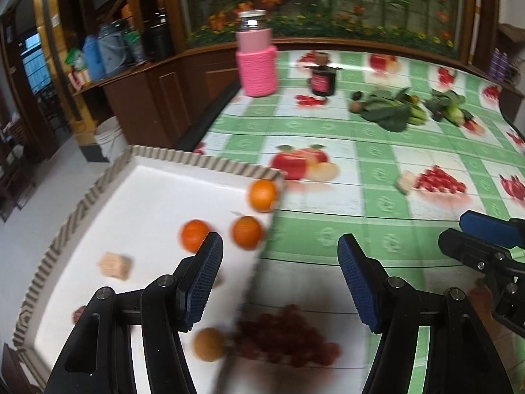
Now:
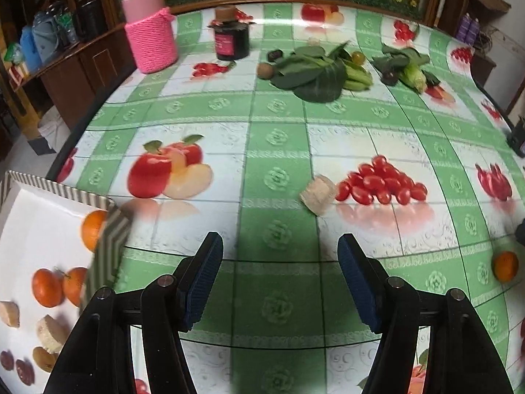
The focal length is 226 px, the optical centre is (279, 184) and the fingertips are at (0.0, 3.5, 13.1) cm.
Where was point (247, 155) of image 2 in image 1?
[359, 160]
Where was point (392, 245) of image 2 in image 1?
[449, 214]
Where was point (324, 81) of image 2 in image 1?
[397, 117]
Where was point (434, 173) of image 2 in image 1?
[470, 178]
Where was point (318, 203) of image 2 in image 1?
[405, 188]
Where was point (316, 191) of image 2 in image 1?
[403, 182]
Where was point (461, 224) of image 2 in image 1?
[489, 208]
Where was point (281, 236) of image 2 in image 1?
[388, 204]
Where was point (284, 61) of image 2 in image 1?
[369, 101]
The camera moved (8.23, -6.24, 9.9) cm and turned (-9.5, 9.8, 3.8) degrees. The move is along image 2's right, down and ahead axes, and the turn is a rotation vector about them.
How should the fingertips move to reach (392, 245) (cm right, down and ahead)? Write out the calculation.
Match in image 1: (449, 214)
Lens distortion: significant, but it mostly cancels in the depth
Corrected for the turn = (449, 214) rotated by (9.5, -9.8, -3.8) degrees = (395, 166)
Shift in y = 166 - 245 = -79 px
Pixels from centre = 166 - 184 = -18 px
Depth = (focal length × move down - pixels from centre × move ahead) / shift = (226 × (-6.24) - (-18) × 9.9) / (-79) = (-1410.24 - (-178.2)) / (-79) = -1232.04 / (-79) = 15.6 cm
Right of the camera ≈ 8.8 cm
Down from the camera ≈ 4.8 cm
Offset = (right, down, depth) - fingertips = (8.8, 4.8, 15.6) - (0.0, 3.5, 13.1) = (8.8, 1.3, 2.5) cm
Between the fingers? no
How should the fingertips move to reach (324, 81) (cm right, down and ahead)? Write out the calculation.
Match in image 1: (397, 117)
Lens distortion: too large to triangulate
Depth ≈ 25.0 cm
Right of the camera ≈ 5.4 cm
Down from the camera ≈ -12.4 cm
Offset = (right, down, depth) - fingertips = (5.4, -12.4, 25.0) - (0.0, 3.5, 13.1) = (5.4, -15.9, 11.9) cm
Between the fingers? no
